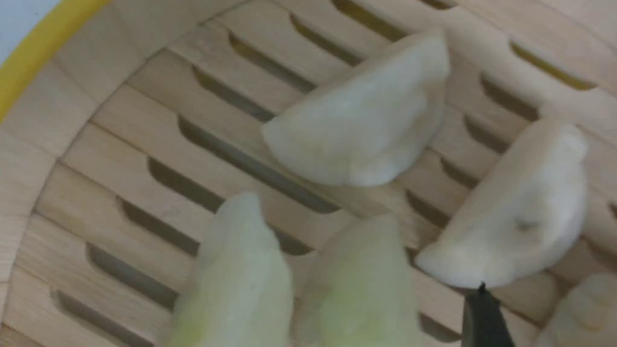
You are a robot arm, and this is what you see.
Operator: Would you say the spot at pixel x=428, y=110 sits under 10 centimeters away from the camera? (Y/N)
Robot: N.
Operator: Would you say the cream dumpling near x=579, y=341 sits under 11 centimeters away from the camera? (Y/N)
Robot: N.
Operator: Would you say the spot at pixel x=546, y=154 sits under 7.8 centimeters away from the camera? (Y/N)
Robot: N.
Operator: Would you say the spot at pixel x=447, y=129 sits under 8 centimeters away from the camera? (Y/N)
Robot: N.
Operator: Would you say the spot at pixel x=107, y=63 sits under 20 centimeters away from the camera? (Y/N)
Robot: Y.
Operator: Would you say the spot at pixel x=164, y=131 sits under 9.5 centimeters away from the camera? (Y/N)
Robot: N.
